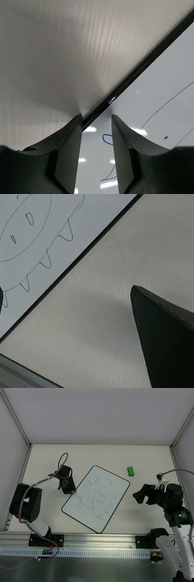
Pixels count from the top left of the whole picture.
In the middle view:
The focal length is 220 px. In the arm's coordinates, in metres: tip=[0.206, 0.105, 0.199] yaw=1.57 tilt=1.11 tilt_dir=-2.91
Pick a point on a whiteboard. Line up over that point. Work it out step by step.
Whiteboard: pixel (56, 198)
Where the gripper would land: (123, 298)
Offset right in the picture ≈ -0.111 m
Offset up in the picture ≈ 0.178 m
Picture right, in the arm's axes = (cos(yaw), sin(yaw)) = (cos(1.57), sin(1.57)) = (0.001, 1.000)
Picture up, in the arm's axes = (-sin(yaw), cos(yaw)) = (-1.000, 0.001)
Move = offset right × picture right + offset up × picture up = -0.111 × (0.001, 1.000) + 0.178 × (-1.000, 0.001) = (-0.178, -0.111) m
New position = tip + move = (0.206, 0.105) + (-0.178, -0.111) = (0.028, -0.006) m
Length of the move = √((-0.178)² + (-0.111)²) = 0.210 m
Lined up before moving (within 0.02 m)? 0.210 ≥ 0.02, so no
